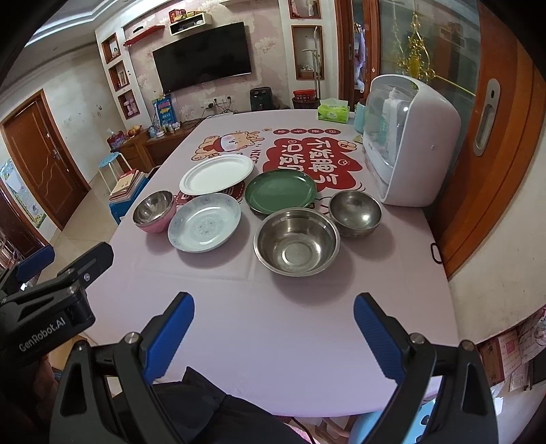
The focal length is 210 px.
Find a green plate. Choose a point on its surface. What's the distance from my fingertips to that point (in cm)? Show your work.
Where the fingertips would meet: pixel (275, 293), depth ~ 12.9 cm
Green plate: pixel (275, 190), depth ~ 51.3 cm
Forward = object depth - fingertip depth = 51.3 - 12.9 = 38.4 cm
Right of the fingertips ~ 0.3 cm
Down from the fingertips ~ -15.0 cm
Straight-line distance = sqrt(forward**2 + right**2 + down**2) = sqrt(38.4**2 + 0.3**2 + (-15.0)**2) = 41.2 cm
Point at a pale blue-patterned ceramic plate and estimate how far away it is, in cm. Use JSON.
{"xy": [205, 222], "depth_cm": 47.7}
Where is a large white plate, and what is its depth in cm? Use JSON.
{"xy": [218, 173], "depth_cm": 61.1}
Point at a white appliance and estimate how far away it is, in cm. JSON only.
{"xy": [412, 127], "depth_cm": 27.5}
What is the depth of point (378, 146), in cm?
42.5
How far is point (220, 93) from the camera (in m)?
1.881
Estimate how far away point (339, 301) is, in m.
0.332
